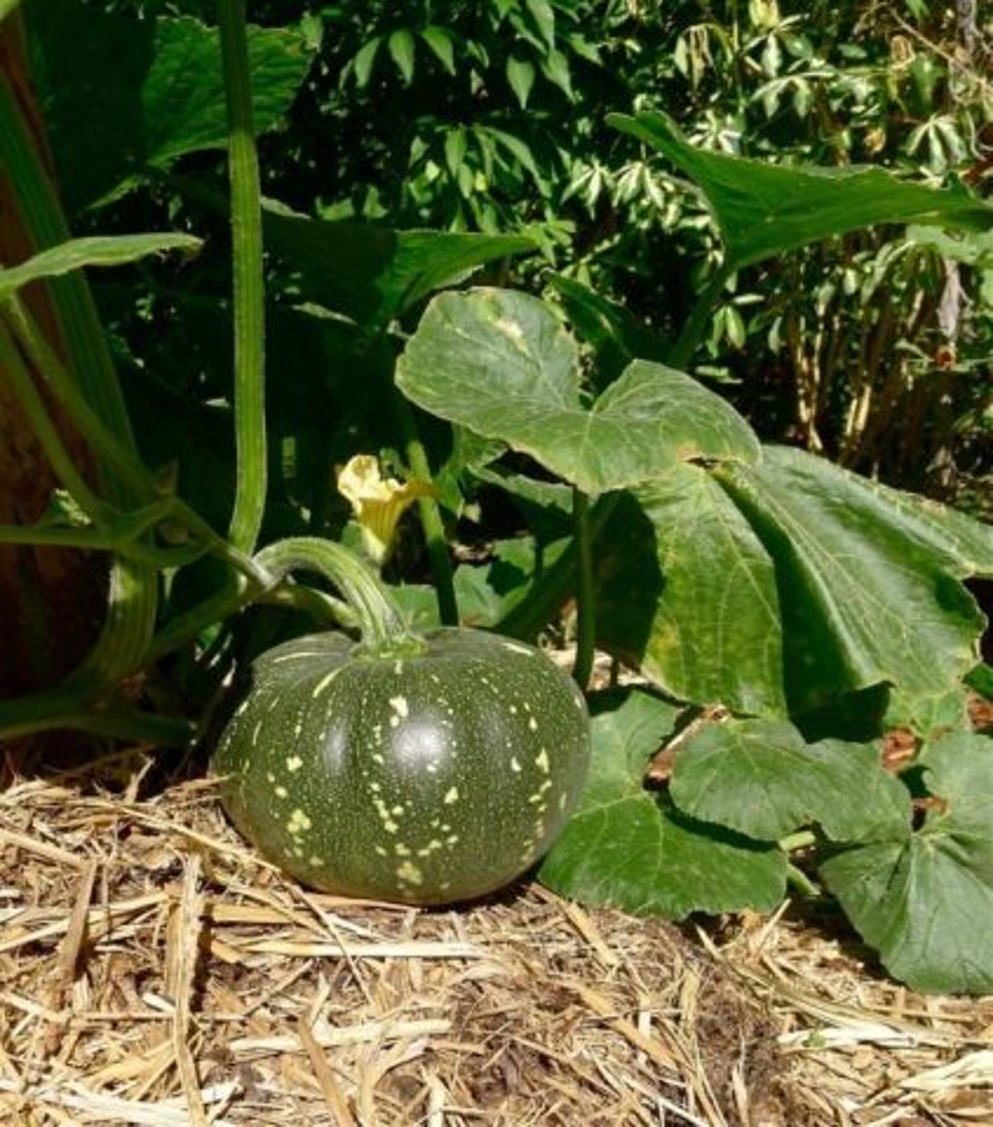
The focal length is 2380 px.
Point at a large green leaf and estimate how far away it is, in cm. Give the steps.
Position in the image: (543, 393)
Edges: (411, 341), (754, 459)
Span in the image = sqrt((754 - 411)**2 + (459 - 341)**2) = 363 px
True span ~ 20.9 cm
Depth = focal length * true span / span in the image = 2380 * 20.9 / 363 = 137.0 cm
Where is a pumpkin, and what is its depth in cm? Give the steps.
Position in the image: (402, 761)
Edges: (214, 771), (585, 757)
Span in the image = sqrt((585 - 214)**2 + (771 - 757)**2) = 371 px
True span ~ 21.1 cm
Depth = focal length * true span / span in the image = 2380 * 21.1 / 371 = 135.4 cm
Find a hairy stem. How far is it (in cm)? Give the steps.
Position in the image: (583, 592)
Edges: (581, 489), (585, 689)
Span in the image = sqrt((585 - 581)**2 + (689 - 489)**2) = 200 px
True span ~ 12.8 cm
Depth = focal length * true span / span in the image = 2380 * 12.8 / 200 = 152.3 cm
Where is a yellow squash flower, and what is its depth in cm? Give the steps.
Position in the image: (376, 501)
Edges: (362, 454), (388, 555)
Span in the image = sqrt((388 - 362)**2 + (555 - 454)**2) = 104 px
True span ~ 6.4 cm
Depth = focal length * true span / span in the image = 2380 * 6.4 / 104 = 146.5 cm
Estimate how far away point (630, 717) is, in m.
1.575
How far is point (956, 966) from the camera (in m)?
1.502
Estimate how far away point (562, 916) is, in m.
1.425
